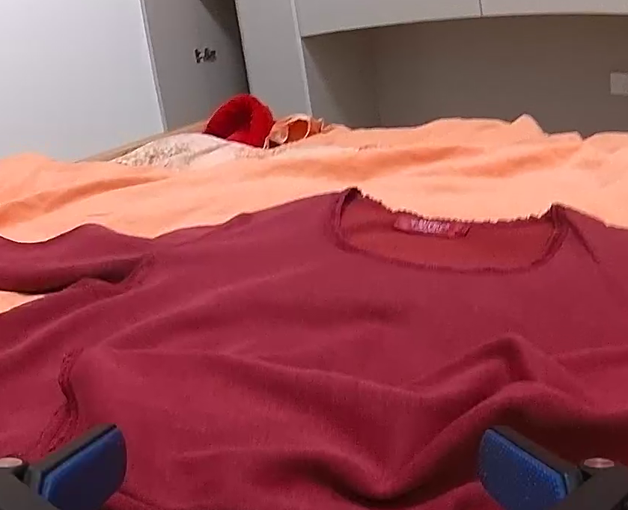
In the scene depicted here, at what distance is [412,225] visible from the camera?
0.412 metres

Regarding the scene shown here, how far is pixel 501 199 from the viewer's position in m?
0.435

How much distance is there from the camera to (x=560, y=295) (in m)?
0.282

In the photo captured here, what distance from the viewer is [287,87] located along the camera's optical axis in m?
2.059

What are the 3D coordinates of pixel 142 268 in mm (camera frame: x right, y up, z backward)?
(-128, -9, -403)

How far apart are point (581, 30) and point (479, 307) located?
2031 mm

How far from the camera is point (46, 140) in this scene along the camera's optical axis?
177.5 cm

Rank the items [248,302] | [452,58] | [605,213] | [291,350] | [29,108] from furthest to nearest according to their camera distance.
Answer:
[452,58] > [29,108] > [605,213] > [248,302] > [291,350]

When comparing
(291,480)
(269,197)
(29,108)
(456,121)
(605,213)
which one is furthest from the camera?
(29,108)

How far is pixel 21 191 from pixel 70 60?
4.280 ft

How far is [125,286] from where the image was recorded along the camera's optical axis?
15.06 inches

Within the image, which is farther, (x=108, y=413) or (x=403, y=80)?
(x=403, y=80)

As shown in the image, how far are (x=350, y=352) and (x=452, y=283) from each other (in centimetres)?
8.9

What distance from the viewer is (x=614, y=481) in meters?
0.077

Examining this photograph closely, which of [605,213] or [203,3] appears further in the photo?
[203,3]

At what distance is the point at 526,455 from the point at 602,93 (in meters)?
2.184

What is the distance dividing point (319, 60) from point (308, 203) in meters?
1.734

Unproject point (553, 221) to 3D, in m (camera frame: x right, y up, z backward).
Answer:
(0.168, 0.025, -0.366)

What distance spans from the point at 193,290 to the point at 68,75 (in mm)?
1795

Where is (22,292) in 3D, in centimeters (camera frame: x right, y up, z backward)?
(-24.6, -2.8, -42.3)

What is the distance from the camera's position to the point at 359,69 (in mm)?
2259

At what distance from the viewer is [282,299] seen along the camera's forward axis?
0.319 meters
